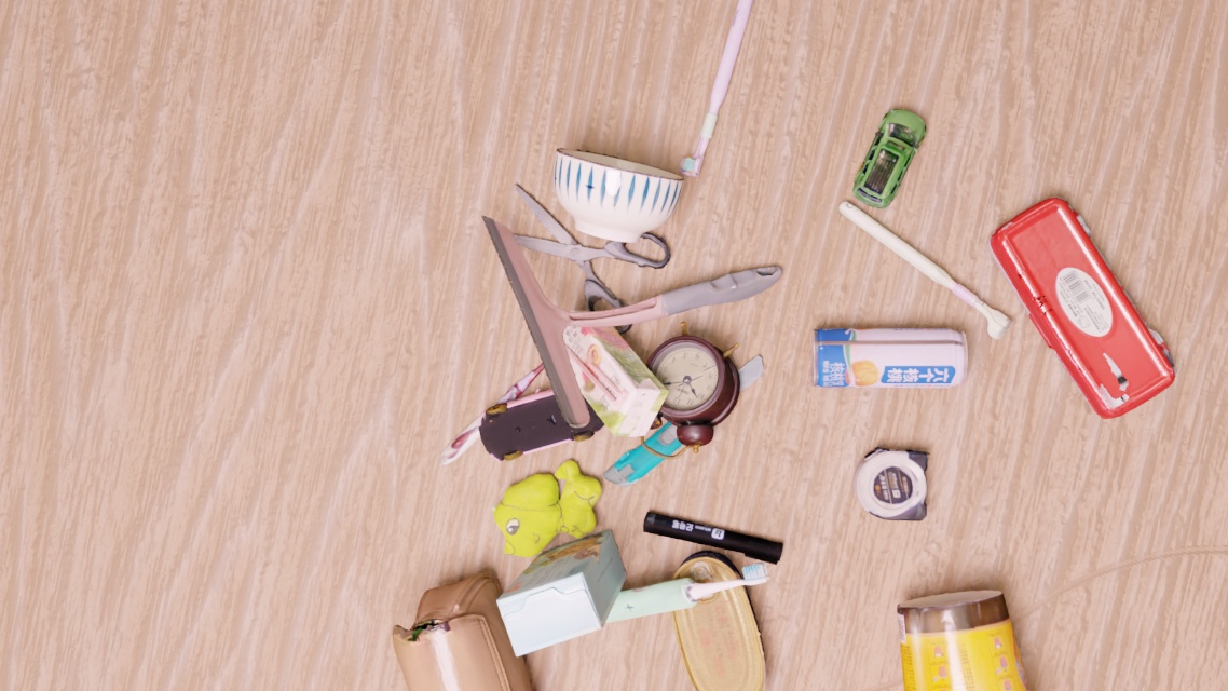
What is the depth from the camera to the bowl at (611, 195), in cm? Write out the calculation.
Edge pixels: (554, 173), (677, 204)
Real span across the view ≈ 11.3 cm
Span in pixels = √((677 - 554)² + (204 - 173)²) = 127 px
Focal length ≈ 990 px
Depth = focal length × real span / span in pixels = 990 × 11.3 / 127 = 88.1 cm
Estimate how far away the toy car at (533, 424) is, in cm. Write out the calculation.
Edge pixels: (480, 439), (591, 408)
Real span across the view ≈ 10.8 cm
Span in pixels = √((591 - 480)² + (439 - 408)²) = 115 px
Depth = focal length × real span / span in pixels = 990 × 10.8 / 115 = 93.0 cm
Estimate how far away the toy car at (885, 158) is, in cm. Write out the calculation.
Edge pixels: (912, 110), (866, 204)
Real span across the view ≈ 9.4 cm
Span in pixels = √((912 - 866)² + (204 - 110)²) = 105 px
Depth = focal length × real span / span in pixels = 990 × 9.4 / 105 = 88.6 cm
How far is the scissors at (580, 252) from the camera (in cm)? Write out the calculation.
Edge pixels: (516, 191), (670, 248)
Real span across the view ≈ 15.5 cm
Span in pixels = √((670 - 516)² + (248 - 191)²) = 164 px
Depth = focal length × real span / span in pixels = 990 × 15.5 / 164 = 93.6 cm
